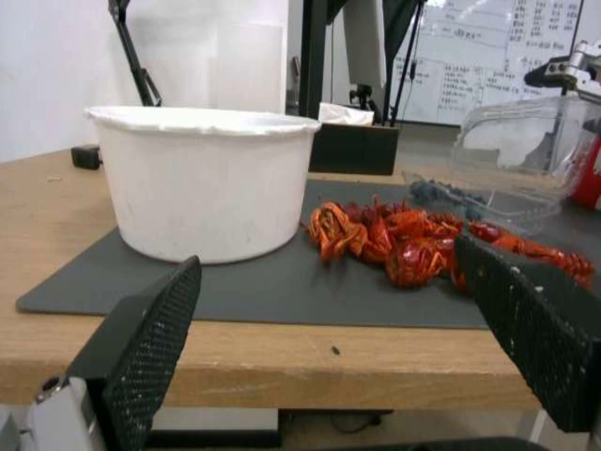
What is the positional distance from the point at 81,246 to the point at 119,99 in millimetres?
562

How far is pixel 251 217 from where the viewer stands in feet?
0.86

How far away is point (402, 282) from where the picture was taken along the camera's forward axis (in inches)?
9.85

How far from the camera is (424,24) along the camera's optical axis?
2.34 metres

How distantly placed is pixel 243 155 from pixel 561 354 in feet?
0.68

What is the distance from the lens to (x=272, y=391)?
0.18m

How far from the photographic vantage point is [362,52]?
1368 millimetres

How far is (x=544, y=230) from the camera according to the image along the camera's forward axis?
38.5 cm

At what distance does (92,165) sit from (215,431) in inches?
32.25

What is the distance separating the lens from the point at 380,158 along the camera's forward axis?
66.1cm

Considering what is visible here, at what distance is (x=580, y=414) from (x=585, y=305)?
0.78 inches

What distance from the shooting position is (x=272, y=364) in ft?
0.60

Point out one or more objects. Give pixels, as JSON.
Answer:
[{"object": "raised lid", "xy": [519, 147]}]

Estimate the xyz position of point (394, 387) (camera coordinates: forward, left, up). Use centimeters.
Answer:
(18.6, -5.9, -7.2)

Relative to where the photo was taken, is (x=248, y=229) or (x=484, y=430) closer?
(x=248, y=229)

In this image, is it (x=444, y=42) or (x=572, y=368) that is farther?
(x=444, y=42)

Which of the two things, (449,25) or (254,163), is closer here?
(254,163)

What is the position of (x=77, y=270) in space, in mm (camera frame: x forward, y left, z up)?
(251, 183, -25)
